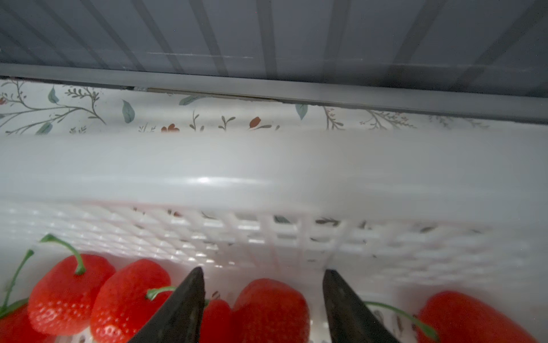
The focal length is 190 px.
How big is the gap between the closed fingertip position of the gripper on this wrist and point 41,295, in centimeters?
12.0

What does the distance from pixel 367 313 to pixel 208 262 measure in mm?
83

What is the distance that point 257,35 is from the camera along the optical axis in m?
0.159

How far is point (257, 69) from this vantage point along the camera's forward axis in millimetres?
191

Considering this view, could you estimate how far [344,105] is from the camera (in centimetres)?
16.8

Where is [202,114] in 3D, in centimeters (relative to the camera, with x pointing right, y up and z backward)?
(-5.8, 4.7, -17.8)

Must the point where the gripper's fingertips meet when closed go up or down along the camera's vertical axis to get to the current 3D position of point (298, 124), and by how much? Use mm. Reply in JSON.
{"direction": "up", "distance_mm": 85}

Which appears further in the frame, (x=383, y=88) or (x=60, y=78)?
(x=60, y=78)

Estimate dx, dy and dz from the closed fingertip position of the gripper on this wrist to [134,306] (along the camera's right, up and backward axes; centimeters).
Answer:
(-6.8, -1.6, -0.4)

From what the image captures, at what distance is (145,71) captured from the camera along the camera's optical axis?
230 mm

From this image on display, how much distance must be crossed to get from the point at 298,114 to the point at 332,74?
0.052 m

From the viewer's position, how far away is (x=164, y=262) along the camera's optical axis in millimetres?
119

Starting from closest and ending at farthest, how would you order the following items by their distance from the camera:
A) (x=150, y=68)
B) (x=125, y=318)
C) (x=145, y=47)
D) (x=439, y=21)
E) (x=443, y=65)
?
(x=125, y=318)
(x=439, y=21)
(x=443, y=65)
(x=145, y=47)
(x=150, y=68)

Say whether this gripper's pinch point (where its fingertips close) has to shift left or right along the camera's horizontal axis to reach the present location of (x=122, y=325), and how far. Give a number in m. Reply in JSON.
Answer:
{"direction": "left", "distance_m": 0.070}

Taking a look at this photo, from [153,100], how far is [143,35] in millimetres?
57

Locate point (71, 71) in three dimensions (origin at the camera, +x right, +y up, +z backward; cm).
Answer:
(-24.9, 11.6, -24.7)

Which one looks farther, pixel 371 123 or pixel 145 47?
pixel 145 47

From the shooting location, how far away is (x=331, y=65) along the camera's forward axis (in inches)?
6.70

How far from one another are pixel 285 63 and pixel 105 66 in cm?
22.8

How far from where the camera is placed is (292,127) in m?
0.161

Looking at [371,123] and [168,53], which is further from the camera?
[168,53]

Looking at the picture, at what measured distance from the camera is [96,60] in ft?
0.768

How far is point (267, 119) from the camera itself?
0.167 meters

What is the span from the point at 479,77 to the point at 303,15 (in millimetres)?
146

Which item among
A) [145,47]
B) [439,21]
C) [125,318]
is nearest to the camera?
[125,318]

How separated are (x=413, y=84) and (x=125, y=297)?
251mm

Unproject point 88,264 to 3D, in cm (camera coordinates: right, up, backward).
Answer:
(-10.6, -5.4, -11.5)
